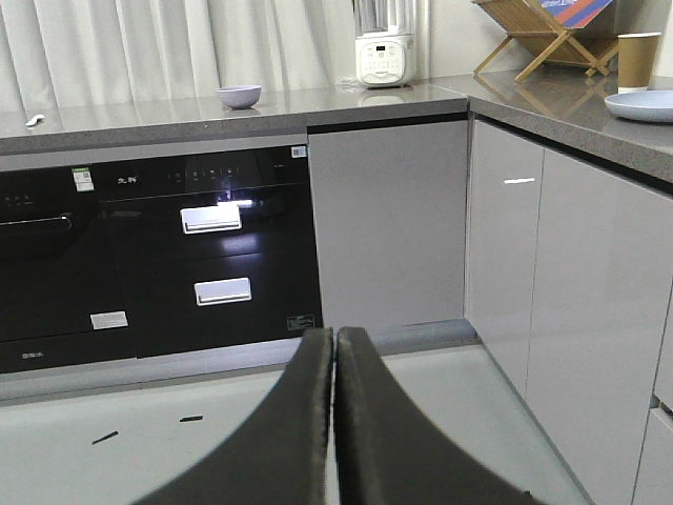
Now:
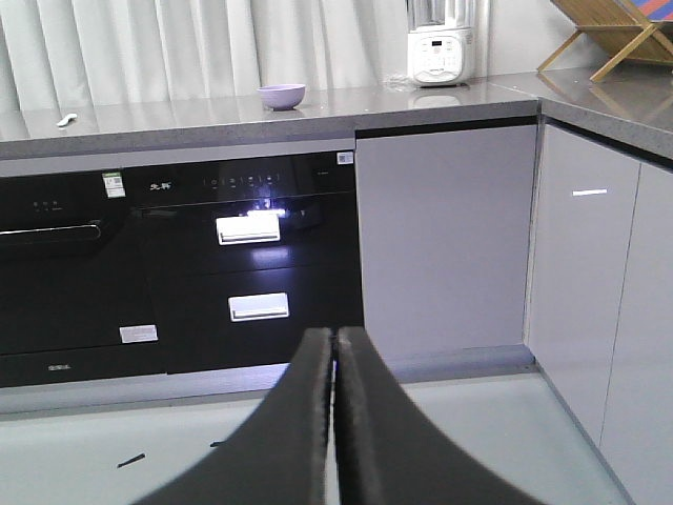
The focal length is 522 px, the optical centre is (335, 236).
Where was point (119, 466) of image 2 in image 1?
[94, 443]
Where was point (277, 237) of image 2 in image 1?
[238, 225]
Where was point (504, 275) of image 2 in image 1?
[445, 256]
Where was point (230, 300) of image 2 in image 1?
[196, 286]
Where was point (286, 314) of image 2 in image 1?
[248, 297]
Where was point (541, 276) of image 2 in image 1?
[476, 255]
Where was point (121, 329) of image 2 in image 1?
[92, 317]
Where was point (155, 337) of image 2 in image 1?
[124, 323]
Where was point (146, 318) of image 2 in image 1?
[116, 305]
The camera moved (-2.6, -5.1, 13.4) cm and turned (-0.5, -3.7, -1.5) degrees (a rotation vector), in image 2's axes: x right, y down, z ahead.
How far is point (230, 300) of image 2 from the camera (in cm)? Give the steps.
In image 1: (196, 286)
Lens distortion: small
Corrected for the turn = (196, 286) rotated by (0.5, 3.7, 1.5) degrees = (230, 278)
Parallax in y = 278 − 300 = -22 px
Pixels from centre = 278 − 236 = 42 px
Depth = (focal length × move down − pixels from centre × move ahead) / parallax = (522 × (-5.1) − 42 × 13.4) / (-22) = (-2662.2 − 562.8) / (-22) = -3225 / (-22) = 146.6 cm
